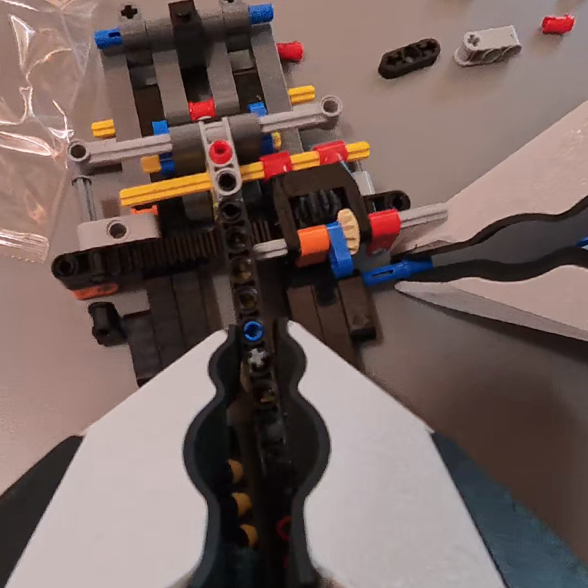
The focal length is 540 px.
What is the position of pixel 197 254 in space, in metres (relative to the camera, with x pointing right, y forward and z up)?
(-0.028, 0.152, 0.009)

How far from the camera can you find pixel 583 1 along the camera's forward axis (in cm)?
24.0

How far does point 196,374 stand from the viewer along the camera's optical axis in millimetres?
108

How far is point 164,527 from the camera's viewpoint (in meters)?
0.071

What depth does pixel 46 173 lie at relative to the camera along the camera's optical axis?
17.5cm

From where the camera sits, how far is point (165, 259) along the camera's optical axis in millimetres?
150

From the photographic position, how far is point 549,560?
7.0 cm

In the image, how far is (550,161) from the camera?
149mm

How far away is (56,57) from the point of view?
0.189 meters

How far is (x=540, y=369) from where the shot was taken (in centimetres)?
18.3
